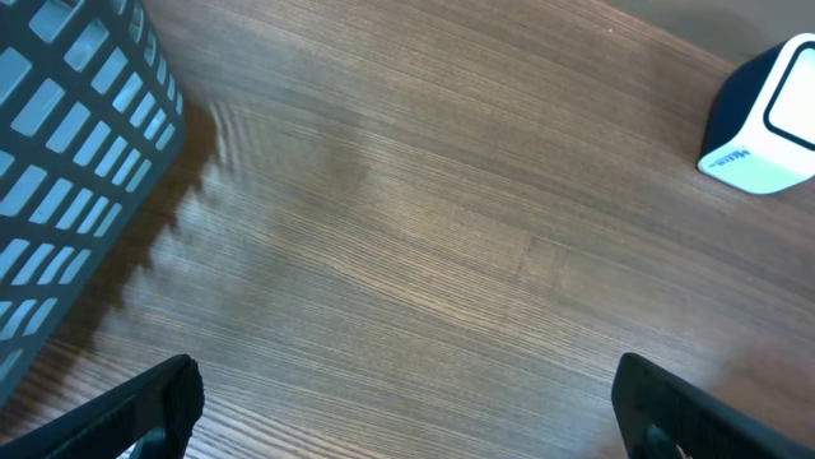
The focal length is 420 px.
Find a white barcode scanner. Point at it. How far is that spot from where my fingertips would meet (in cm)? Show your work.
Where the fingertips would meet: at (403, 377), depth ≈ 9.5 cm
White barcode scanner: at (759, 138), depth ≈ 37.0 cm
Forward = object depth - fingertip depth = 37.0 - 9.5 = 27.5 cm
Right of the fingertips ≈ 32.0 cm
Down from the fingertips ≈ -11.7 cm
Distance = √(forward² + right² + down²) = √(27.5² + 32.0² + (-11.7)²) = 43.8 cm
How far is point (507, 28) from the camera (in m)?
0.420
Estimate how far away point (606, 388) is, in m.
0.369
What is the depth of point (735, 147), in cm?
38.3
